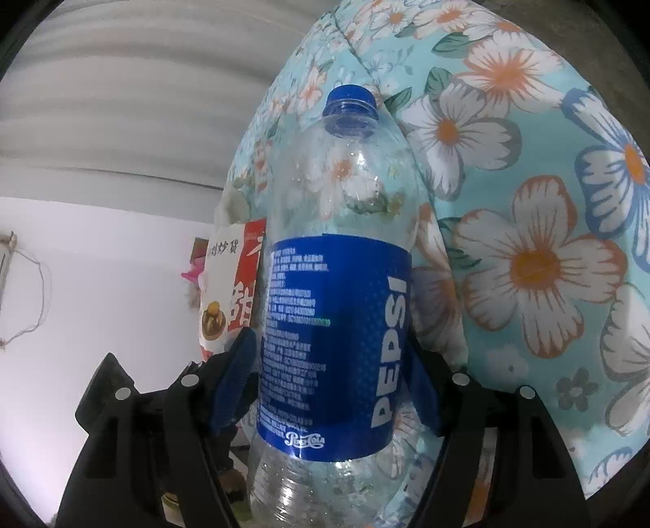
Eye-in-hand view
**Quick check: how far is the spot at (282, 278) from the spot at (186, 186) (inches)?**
59.2 in

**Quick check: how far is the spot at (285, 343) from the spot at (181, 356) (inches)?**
68.7 in

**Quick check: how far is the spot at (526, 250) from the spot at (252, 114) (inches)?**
51.7 in

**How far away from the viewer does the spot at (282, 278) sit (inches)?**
3.5 in

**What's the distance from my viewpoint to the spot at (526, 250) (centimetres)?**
6.3 cm

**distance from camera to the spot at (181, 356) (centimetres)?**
143.2 cm

